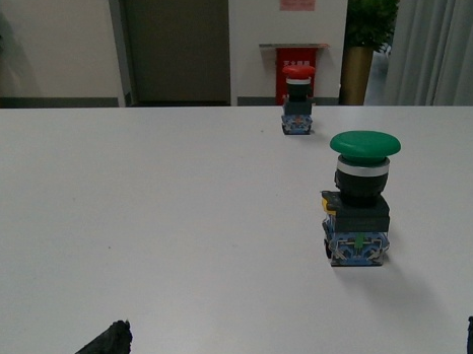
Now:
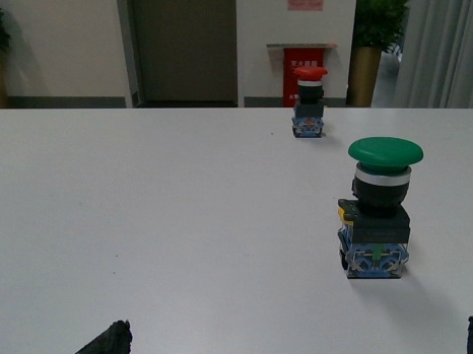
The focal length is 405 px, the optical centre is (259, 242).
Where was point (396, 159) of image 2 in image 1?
[375, 151]
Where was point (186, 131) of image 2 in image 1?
[177, 129]
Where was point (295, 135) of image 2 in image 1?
[285, 132]
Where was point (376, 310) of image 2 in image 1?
[358, 296]
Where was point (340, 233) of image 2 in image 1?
[324, 224]
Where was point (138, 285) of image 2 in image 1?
[130, 275]
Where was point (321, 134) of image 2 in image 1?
[310, 131]
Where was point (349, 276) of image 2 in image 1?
[333, 264]
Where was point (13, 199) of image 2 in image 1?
[8, 195]
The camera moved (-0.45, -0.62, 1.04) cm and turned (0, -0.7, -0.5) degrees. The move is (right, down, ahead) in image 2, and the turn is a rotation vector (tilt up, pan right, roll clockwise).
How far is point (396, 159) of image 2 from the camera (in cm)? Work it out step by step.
Same point in image 1: (375, 151)
Lens distortion: small
Without the rotation = (375, 151) rotated by (0, 0.7, 0.5) degrees = (381, 152)
Disparity in x = 381 − 396 = -15 px
Pixels from centre = 381 − 259 = 122 px
Depth = (focal length × move right − pixels from centre × move ahead) ÷ disparity = (405 × (-0.45) − 122 × 1.04) ÷ (-15) = (-182.25 − 126.88) ÷ (-15) = -309.13 ÷ (-15) = 20.6 cm
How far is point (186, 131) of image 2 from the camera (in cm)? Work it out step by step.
Same point in image 1: (177, 129)
Lens distortion: small
Without the rotation = (177, 129) rotated by (0, 0.7, 0.5) degrees = (183, 129)
Disparity in x = 183 − 186 = -3 px, too small to triangulate
Estimated depth ≈ 51.2 cm
